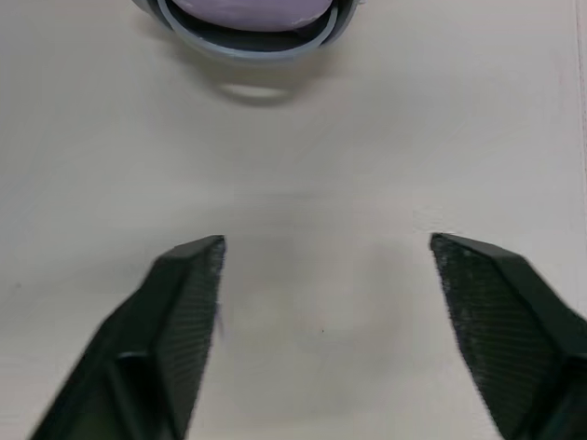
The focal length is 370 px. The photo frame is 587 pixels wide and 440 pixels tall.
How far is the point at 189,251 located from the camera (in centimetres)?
8.4

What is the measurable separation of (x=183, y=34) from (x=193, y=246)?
0.213 ft

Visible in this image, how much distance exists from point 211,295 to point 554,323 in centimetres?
7.0

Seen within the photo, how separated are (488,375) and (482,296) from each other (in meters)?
0.016

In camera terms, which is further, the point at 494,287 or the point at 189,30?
the point at 189,30

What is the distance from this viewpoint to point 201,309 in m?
0.078

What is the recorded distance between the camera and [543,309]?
2.47 inches

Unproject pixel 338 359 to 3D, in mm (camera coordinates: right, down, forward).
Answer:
(16, 50, 131)

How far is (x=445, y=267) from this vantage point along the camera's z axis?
0.095 m

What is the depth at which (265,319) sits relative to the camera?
0.130m

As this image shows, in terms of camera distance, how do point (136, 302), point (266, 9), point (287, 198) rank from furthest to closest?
point (287, 198) → point (266, 9) → point (136, 302)

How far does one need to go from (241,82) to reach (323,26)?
46 millimetres

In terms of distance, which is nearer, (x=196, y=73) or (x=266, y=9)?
(x=266, y=9)

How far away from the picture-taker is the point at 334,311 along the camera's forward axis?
5.30 inches

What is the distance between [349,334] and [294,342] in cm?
2.0

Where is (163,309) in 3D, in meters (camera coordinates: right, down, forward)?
(-0.023, 0.016, 0.064)

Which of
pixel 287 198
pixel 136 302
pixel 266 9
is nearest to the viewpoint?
pixel 136 302

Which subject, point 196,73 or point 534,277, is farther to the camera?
point 196,73

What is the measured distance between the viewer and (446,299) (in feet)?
0.310

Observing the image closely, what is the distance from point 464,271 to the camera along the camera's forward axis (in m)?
0.084

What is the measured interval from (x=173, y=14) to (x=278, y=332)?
107 mm

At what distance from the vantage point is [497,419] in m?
0.071

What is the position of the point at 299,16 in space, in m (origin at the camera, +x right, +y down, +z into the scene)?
(0.002, -0.058, 0.103)
